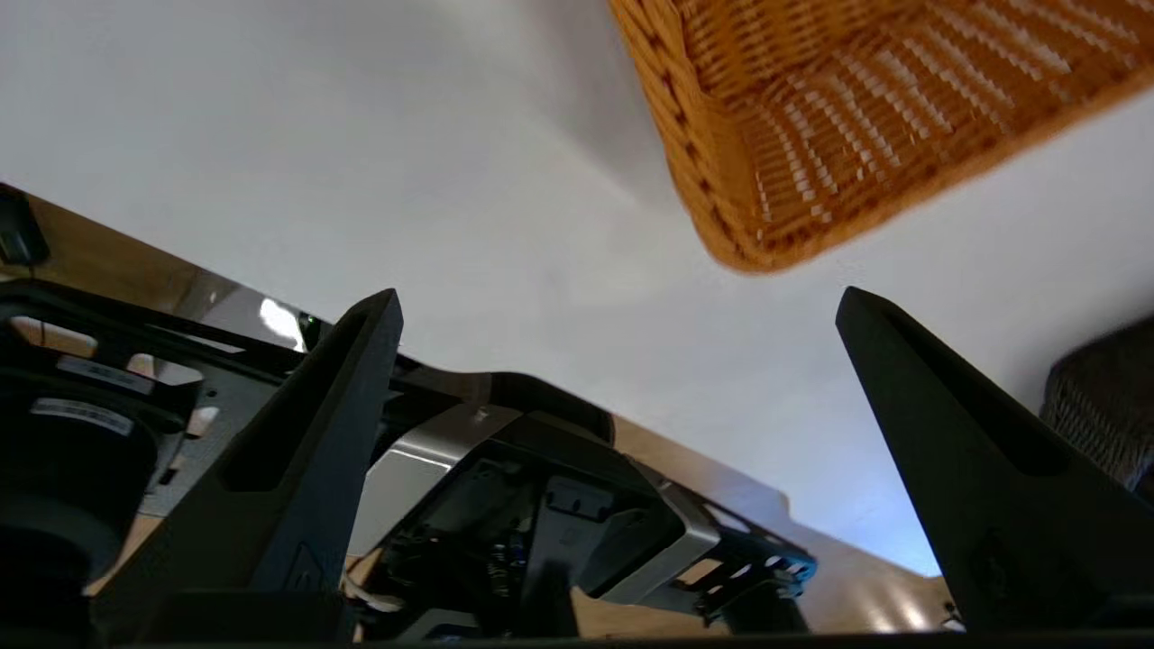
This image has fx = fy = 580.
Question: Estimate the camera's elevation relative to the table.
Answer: The camera is at 0.254m.

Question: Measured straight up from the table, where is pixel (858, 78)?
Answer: It's 0.030m up.

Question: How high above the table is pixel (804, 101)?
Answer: It's 0.028m up.

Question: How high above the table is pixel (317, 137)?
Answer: Its height is 0.000m.

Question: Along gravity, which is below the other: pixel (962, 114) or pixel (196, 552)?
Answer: Pixel (962, 114) is lower.

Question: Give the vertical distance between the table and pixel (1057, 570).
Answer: It's 0.234m up.

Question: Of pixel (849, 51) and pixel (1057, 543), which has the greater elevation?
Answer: Pixel (1057, 543) is higher.

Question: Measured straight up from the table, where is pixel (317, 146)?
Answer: It's 0.000m up.

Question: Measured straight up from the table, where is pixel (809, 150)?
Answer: Its height is 0.052m.

